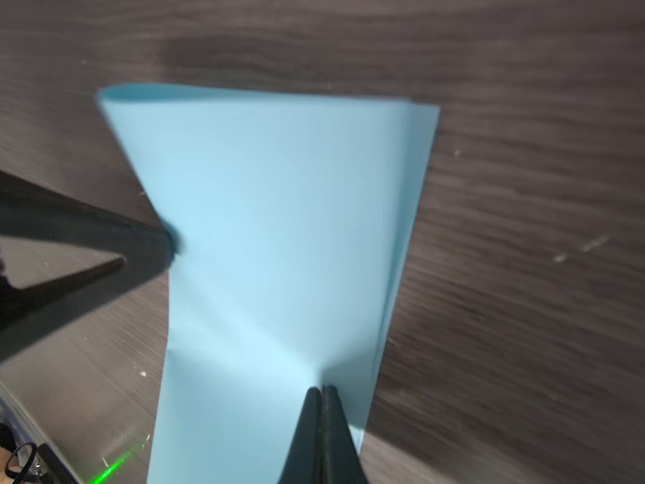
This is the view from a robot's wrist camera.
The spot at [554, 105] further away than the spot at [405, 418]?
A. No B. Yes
A
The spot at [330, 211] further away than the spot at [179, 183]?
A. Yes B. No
B
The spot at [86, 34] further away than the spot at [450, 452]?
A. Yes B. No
A
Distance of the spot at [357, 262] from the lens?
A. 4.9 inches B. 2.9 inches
B
